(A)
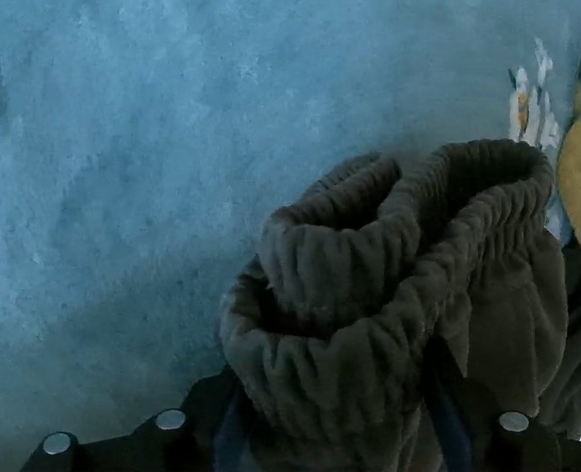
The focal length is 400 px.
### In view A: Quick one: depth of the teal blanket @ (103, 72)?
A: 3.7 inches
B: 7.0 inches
A

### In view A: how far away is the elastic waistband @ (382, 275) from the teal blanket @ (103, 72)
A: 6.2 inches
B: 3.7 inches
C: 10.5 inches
B

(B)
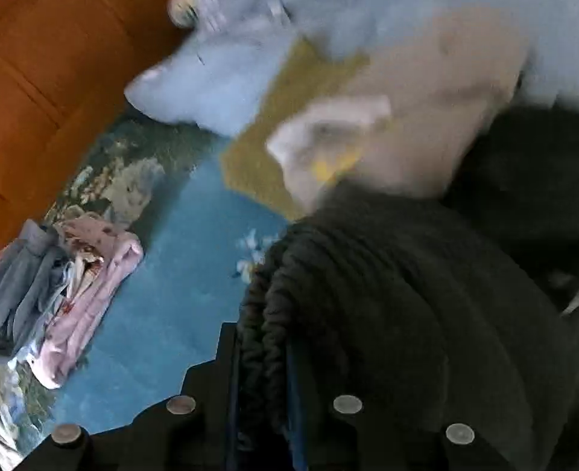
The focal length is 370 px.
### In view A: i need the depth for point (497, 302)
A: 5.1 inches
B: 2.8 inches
A

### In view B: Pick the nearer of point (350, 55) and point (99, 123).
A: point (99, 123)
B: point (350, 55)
B

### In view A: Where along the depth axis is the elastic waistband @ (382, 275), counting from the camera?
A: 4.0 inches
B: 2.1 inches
A

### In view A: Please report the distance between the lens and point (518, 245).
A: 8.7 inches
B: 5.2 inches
B

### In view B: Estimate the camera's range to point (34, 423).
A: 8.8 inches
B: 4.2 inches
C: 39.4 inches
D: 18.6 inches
D

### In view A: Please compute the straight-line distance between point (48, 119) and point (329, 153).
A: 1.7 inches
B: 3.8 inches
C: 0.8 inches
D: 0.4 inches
B

